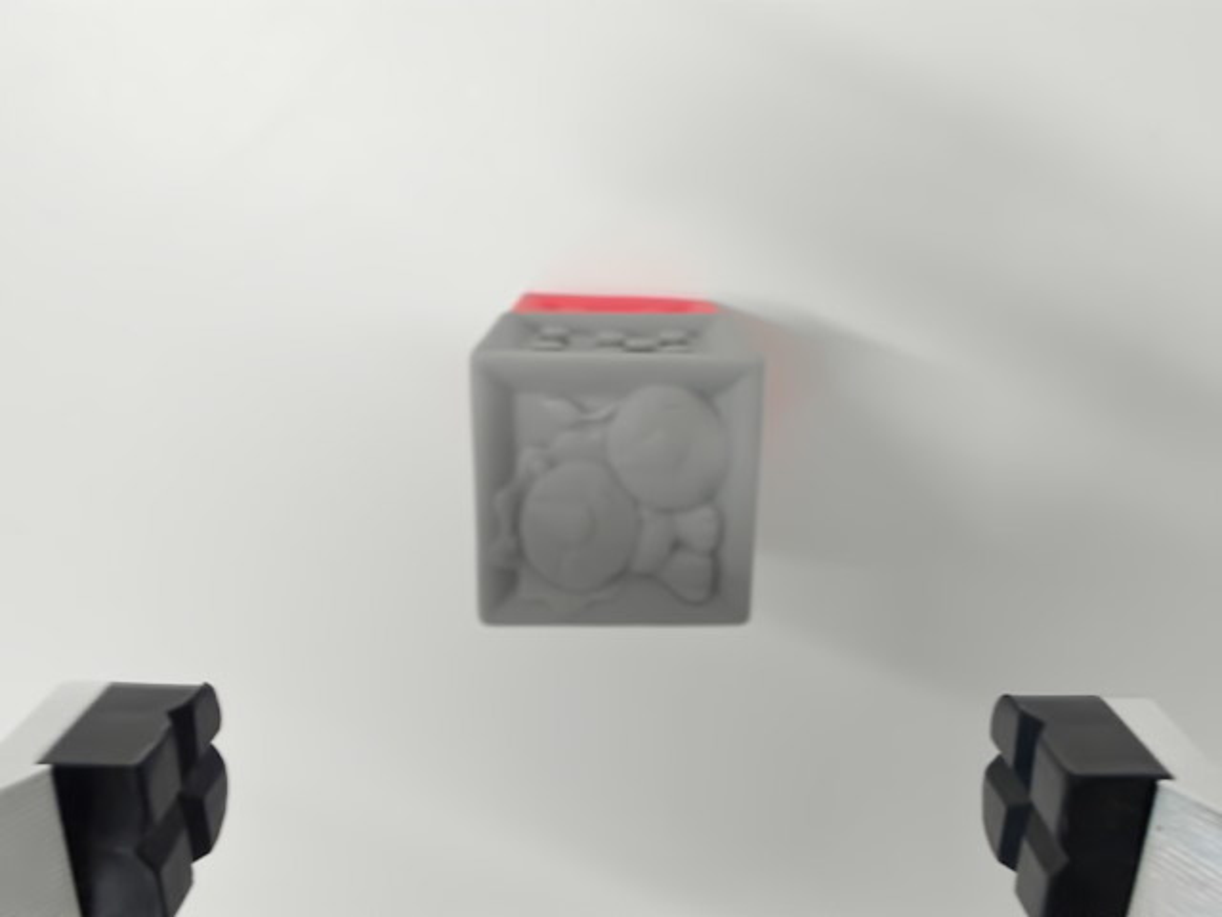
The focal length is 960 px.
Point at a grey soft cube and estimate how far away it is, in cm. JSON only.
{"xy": [617, 409], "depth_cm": 17.9}
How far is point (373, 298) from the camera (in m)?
0.273
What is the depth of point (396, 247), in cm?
26.9
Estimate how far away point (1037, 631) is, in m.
0.303
